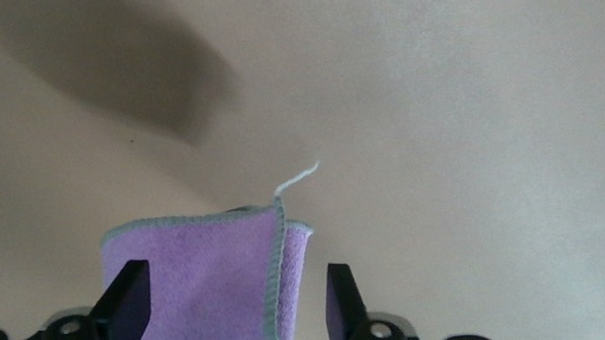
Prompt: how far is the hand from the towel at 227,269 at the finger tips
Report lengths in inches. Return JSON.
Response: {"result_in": 0.8}

